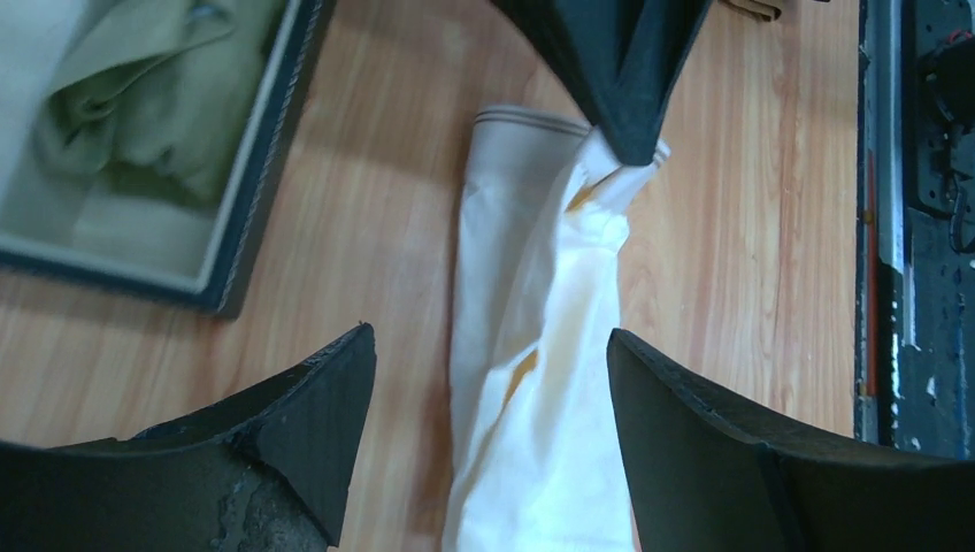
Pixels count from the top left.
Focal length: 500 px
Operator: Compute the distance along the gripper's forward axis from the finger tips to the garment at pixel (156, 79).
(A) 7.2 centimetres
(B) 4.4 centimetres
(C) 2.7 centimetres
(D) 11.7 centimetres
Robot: A
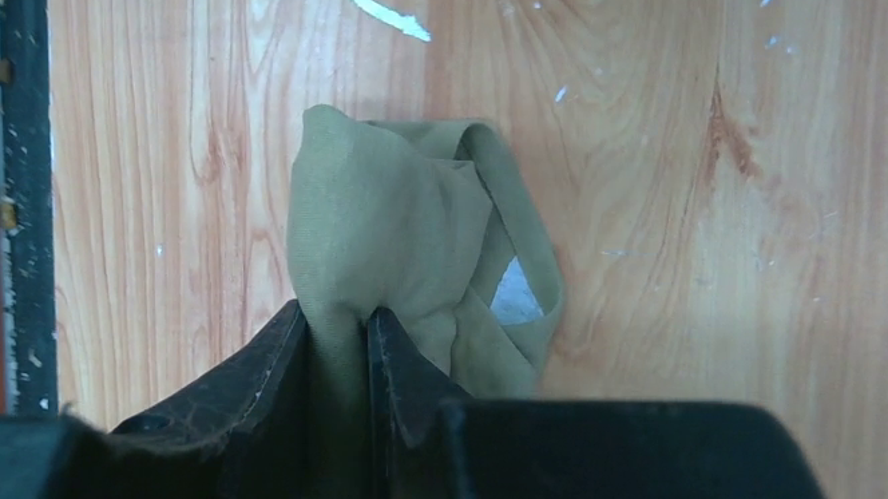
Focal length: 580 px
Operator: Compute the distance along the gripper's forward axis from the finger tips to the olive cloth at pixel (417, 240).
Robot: 1.0 centimetres
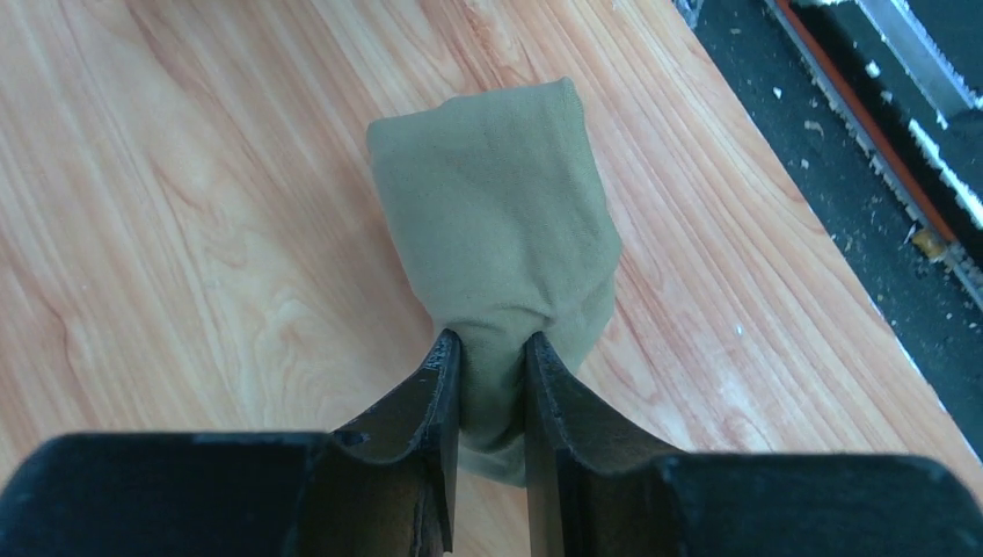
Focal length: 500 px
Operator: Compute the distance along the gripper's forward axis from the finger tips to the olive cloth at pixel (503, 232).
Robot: 0.8 centimetres
